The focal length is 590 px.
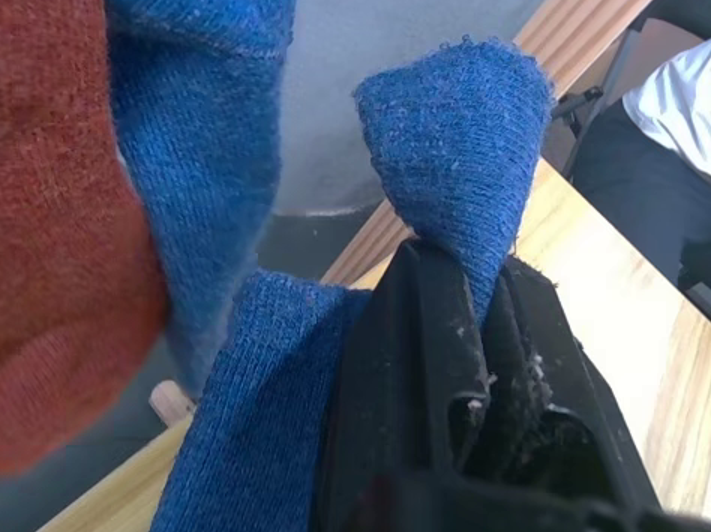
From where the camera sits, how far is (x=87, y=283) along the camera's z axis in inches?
4.23

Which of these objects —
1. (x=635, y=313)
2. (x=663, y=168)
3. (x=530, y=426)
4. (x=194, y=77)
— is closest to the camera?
(x=530, y=426)

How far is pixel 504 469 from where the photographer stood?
0.213ft

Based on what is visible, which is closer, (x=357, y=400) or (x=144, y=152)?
(x=357, y=400)

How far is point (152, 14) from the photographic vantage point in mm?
78

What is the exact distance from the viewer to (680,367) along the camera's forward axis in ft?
1.430

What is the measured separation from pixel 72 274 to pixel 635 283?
472 mm

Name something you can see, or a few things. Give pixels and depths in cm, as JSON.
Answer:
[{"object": "rust-red sock", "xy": [12, 170], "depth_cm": 7.7}]

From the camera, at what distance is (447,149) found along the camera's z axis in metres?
0.083

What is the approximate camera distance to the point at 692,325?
474 mm

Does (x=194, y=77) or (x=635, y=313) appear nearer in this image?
(x=194, y=77)

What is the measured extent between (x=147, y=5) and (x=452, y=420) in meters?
0.064

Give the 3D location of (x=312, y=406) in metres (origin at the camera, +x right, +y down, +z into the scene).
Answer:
(-0.007, 0.022, 0.095)

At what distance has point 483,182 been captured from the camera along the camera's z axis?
0.081 meters

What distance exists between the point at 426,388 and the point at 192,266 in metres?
0.072

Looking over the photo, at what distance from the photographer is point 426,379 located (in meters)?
0.061

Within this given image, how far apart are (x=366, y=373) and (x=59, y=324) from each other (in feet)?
0.223

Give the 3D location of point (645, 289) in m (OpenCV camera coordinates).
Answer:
(0.243, 0.021, 0.482)
